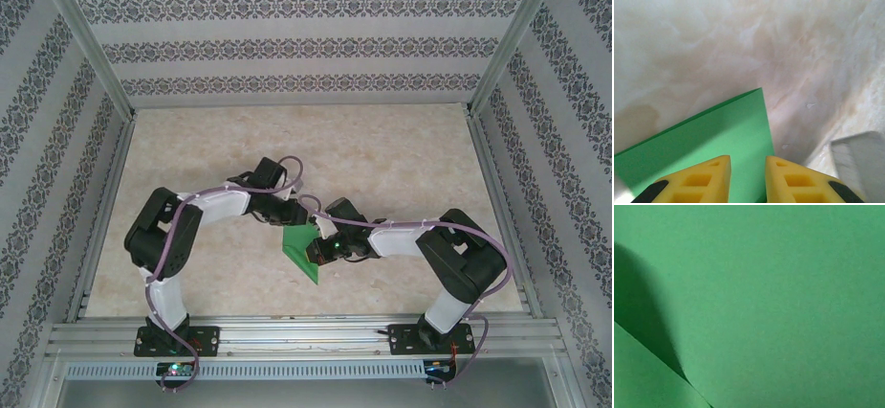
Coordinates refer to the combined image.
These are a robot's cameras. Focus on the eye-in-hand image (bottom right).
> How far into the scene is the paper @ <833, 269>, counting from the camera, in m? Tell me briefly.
In this image, the depth of the paper @ <833, 269> is roughly 0.079 metres.
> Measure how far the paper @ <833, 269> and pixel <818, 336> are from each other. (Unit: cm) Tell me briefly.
The estimated distance from pixel <818, 336> to the paper @ <833, 269> is 1.3 centimetres.
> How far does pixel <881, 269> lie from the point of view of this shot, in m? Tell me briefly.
The distance from the camera to pixel <881, 269> is 0.075 metres.
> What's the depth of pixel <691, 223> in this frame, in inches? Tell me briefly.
Pixel <691, 223> has a depth from the camera of 3.8 inches.
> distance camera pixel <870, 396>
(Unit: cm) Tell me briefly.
Seen from the camera, pixel <870, 396> lies at a depth of 7.5 centimetres.
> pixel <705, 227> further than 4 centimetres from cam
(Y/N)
Y.
